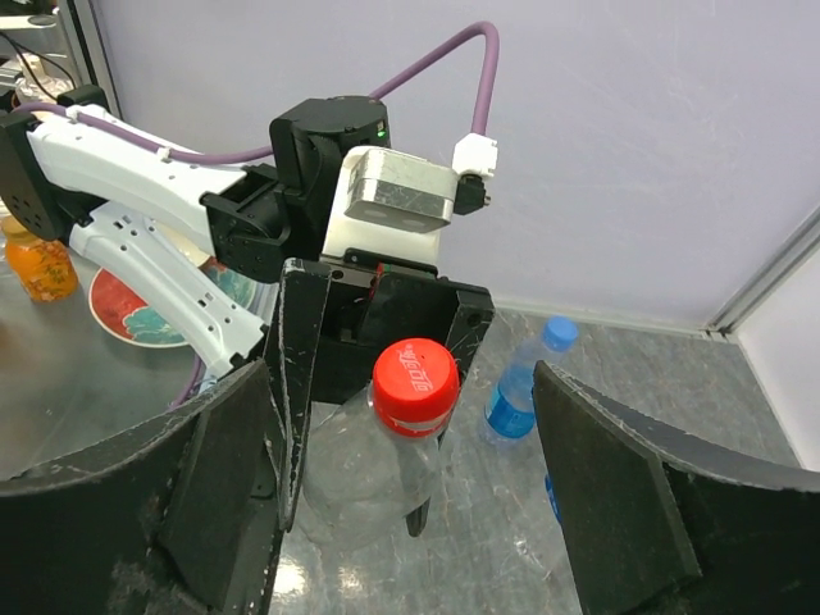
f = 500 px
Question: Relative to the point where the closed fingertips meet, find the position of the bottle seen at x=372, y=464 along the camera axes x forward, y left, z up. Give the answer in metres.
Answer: (0.052, 0.012, -0.042)

